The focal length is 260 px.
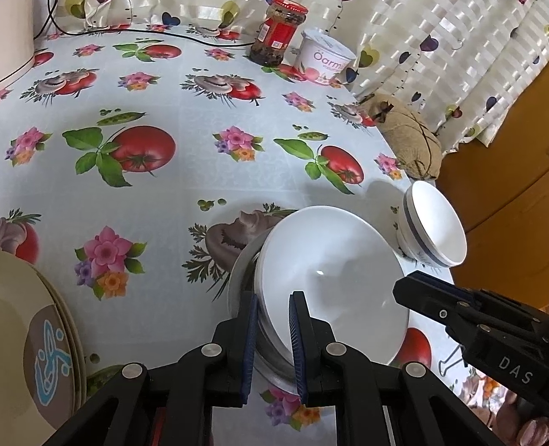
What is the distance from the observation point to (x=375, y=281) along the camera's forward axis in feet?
0.59

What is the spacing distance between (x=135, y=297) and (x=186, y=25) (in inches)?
21.34

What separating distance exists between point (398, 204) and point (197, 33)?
19.91 inches

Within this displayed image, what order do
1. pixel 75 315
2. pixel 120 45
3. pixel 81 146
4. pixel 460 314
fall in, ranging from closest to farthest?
pixel 460 314 < pixel 75 315 < pixel 81 146 < pixel 120 45

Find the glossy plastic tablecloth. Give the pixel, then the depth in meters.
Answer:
(188,170), 0.234 meters

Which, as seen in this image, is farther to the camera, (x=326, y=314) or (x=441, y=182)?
(x=441, y=182)

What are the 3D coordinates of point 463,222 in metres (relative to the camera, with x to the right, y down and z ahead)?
(0.743, -0.011, 0.823)

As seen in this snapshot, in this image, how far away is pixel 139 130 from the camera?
23.6 cm

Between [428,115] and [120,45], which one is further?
[428,115]

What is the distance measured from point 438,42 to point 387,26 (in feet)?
0.72

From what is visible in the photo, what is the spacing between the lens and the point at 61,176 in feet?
0.58

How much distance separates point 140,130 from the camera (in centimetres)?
23.6

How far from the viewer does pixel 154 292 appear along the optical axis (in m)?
0.17

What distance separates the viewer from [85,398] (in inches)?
3.89

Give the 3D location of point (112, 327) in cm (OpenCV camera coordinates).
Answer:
(-11.1, 7.1, 14.3)

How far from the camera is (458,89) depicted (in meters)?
0.64

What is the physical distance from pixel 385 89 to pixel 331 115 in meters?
0.46

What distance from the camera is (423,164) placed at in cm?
60.8
